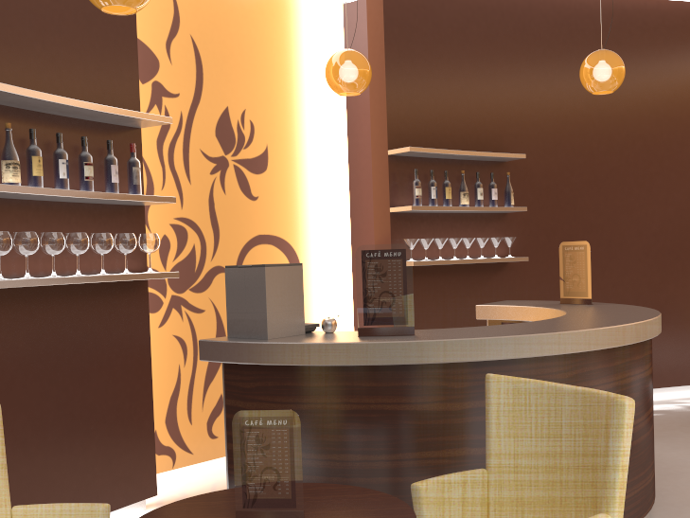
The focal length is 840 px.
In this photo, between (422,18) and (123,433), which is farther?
(422,18)

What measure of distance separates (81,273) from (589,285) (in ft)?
10.1

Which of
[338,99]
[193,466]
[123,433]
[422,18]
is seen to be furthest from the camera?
[338,99]

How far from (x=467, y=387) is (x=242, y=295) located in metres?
1.12

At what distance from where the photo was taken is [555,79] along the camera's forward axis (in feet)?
24.6

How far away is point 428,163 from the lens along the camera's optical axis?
680 centimetres

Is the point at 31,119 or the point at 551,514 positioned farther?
the point at 31,119

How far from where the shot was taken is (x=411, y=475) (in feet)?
11.7

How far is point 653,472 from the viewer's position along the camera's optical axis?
172 inches

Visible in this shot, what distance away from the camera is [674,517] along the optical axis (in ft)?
14.4

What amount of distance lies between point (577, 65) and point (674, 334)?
107 inches

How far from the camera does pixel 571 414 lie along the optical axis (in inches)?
113

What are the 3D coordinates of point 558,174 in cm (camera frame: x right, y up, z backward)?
(193, 76, -750)

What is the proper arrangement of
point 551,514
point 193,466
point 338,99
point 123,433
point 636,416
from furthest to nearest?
1. point 338,99
2. point 193,466
3. point 123,433
4. point 636,416
5. point 551,514

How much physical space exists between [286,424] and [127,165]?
2638mm

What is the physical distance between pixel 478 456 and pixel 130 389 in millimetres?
2179

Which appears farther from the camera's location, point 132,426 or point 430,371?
point 132,426

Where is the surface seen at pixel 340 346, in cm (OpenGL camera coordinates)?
(-2, -37, -357)

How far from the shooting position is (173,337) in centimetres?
600

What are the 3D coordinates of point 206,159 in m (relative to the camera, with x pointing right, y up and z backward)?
(-1.01, 0.73, -6.25)

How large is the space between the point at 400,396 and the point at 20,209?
2103 mm

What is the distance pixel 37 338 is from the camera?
169 inches

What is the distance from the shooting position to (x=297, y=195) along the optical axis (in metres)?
6.89
